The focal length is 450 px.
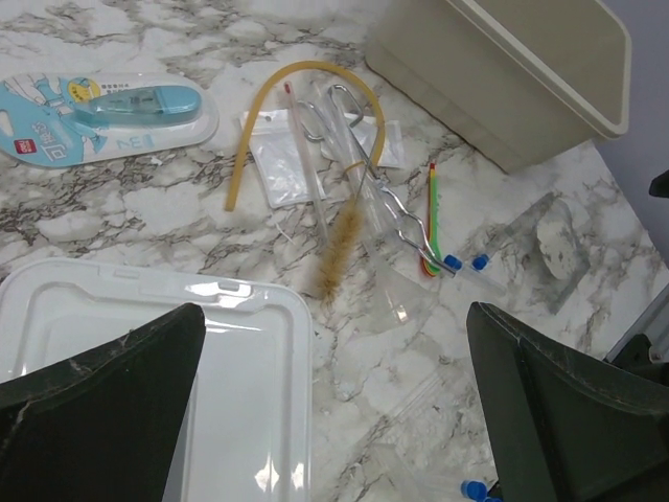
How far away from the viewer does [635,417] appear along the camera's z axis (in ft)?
0.197

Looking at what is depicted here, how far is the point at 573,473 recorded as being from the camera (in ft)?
0.255

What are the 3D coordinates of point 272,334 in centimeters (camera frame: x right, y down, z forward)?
(-4.9, 6.6, 36.2)

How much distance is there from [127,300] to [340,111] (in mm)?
263

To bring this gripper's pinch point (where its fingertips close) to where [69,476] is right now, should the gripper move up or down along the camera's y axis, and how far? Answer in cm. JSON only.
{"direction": "down", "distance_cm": 1.9}

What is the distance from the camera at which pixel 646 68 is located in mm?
635

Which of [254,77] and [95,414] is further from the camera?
[254,77]

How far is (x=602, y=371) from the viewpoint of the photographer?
0.086 m

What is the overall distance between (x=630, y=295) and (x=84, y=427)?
2.316 feet

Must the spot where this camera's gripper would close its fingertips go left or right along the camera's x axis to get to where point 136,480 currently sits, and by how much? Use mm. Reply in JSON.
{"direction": "left", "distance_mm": 46}

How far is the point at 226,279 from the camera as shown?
14.22 inches

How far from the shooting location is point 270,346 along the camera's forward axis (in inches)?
14.03

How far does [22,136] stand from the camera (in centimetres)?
34.1

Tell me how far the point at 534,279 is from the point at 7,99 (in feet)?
1.771

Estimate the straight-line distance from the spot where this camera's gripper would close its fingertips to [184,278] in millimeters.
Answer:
229

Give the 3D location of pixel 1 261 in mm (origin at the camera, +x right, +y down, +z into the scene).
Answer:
(-222, 7, 312)

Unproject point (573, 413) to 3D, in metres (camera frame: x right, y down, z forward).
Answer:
(0.043, 0.029, 0.077)

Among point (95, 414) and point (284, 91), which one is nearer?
point (95, 414)

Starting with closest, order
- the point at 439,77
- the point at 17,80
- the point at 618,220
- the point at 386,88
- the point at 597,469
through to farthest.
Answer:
the point at 597,469 → the point at 17,80 → the point at 439,77 → the point at 386,88 → the point at 618,220

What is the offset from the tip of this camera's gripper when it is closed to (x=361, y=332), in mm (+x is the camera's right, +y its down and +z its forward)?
(23, 53, 261)

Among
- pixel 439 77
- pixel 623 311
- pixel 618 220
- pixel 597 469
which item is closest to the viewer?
pixel 597 469

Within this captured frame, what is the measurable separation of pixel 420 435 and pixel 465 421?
2.16 inches

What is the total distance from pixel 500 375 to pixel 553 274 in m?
0.472

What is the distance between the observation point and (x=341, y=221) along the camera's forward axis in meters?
0.437

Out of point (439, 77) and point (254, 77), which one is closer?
point (254, 77)

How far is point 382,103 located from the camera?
1.705 feet

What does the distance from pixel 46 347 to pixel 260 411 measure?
0.147 meters
